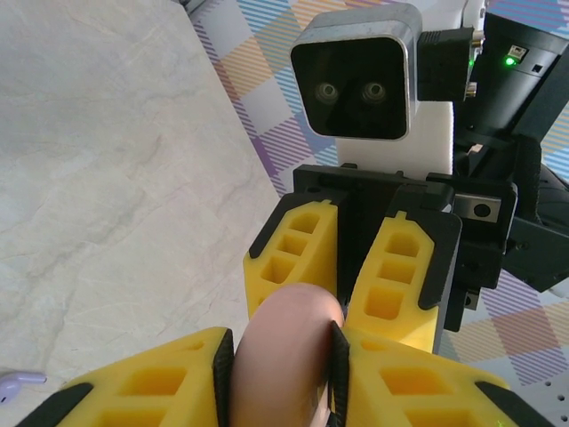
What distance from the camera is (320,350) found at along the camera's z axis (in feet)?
0.276

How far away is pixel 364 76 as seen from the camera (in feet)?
0.394

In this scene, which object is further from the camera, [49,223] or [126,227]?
[126,227]

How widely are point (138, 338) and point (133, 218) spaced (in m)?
0.122

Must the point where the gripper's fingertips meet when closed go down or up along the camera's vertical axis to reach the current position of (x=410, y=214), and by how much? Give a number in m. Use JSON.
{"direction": "up", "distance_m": 0.035}

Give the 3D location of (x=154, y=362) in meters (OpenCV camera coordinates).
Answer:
(-0.026, 0.030, 0.071)

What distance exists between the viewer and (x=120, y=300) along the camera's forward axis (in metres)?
0.316

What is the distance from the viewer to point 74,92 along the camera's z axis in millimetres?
361

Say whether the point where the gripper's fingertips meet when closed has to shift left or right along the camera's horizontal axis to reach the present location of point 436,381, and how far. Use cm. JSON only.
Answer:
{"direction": "right", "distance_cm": 2.9}

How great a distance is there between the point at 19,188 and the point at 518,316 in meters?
0.797

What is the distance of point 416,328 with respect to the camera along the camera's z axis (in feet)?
0.318

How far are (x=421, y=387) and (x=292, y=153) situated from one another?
676 mm

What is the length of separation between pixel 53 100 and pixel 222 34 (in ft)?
1.517

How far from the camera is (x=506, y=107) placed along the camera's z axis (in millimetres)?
181

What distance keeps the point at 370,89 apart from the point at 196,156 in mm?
410

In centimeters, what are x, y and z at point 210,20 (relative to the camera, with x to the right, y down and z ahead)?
(-14.1, -39.7, 70.7)

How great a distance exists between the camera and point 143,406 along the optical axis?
2.27 inches

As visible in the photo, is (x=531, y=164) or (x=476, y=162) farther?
(x=476, y=162)

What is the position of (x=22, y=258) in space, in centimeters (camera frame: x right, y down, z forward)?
(-19.5, 3.3, 26.2)

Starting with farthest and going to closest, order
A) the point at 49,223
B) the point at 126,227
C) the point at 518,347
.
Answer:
the point at 518,347, the point at 126,227, the point at 49,223

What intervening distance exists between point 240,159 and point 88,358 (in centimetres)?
40.0

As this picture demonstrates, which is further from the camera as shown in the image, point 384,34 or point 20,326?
point 20,326

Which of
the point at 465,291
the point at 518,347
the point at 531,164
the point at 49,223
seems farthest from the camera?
the point at 518,347

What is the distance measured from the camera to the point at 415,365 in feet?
0.230

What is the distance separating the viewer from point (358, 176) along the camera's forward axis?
151 millimetres

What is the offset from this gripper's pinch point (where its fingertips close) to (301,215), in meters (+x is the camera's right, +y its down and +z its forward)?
(0.008, -0.035, 0.046)

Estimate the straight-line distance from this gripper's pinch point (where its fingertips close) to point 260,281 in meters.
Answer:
0.031
